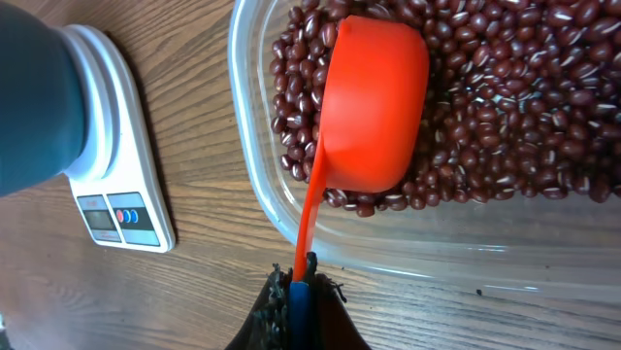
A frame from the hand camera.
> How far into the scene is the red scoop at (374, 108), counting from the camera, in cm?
about 10.0 centimeters
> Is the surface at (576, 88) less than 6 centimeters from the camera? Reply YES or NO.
NO
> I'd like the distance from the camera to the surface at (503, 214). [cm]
about 14.7 centimeters
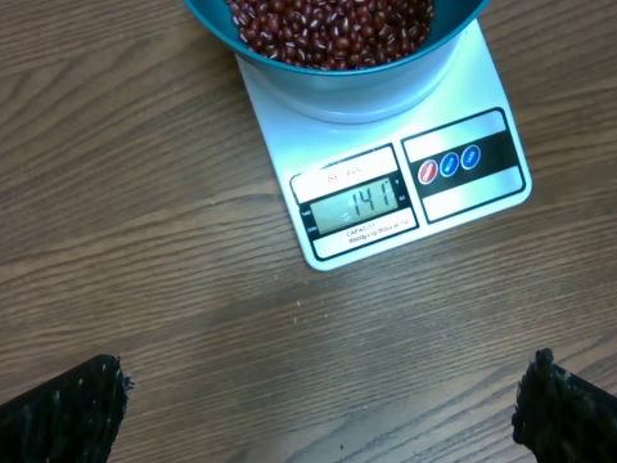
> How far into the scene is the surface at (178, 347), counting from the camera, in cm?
about 27.7 centimeters
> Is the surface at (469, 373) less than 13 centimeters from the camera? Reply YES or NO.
NO
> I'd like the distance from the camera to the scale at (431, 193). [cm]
about 25.9 centimeters
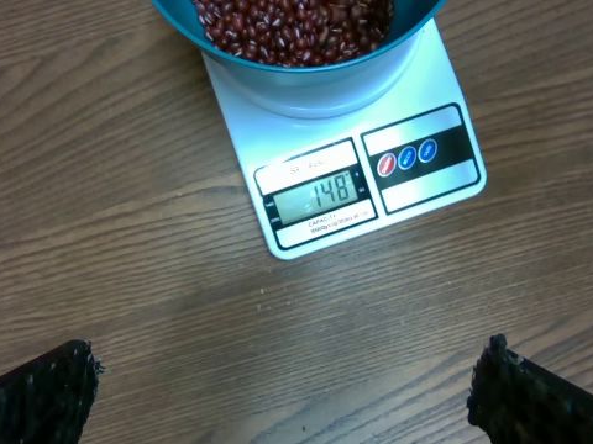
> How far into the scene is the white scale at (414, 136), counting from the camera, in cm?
about 26.2 centimeters
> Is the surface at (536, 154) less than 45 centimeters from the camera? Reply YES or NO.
YES
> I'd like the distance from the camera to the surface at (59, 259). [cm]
about 27.3 centimeters
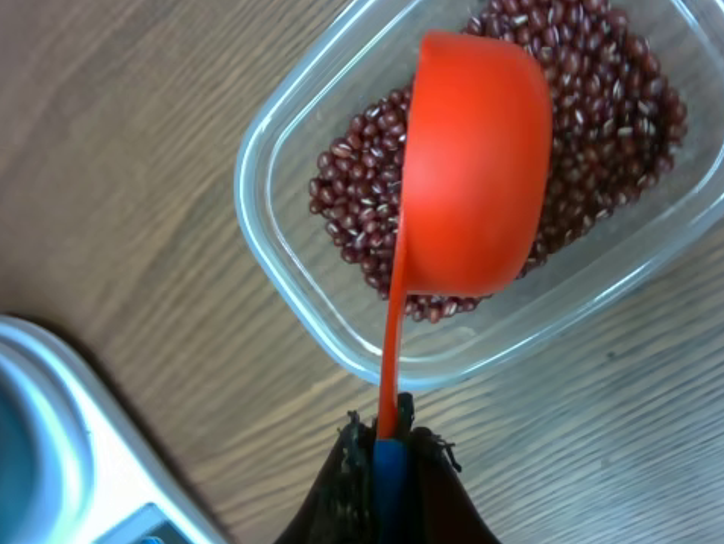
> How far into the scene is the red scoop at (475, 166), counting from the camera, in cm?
about 10.1 centimeters
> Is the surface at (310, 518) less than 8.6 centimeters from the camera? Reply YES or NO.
YES
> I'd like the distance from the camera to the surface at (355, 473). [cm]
about 7.1 centimeters
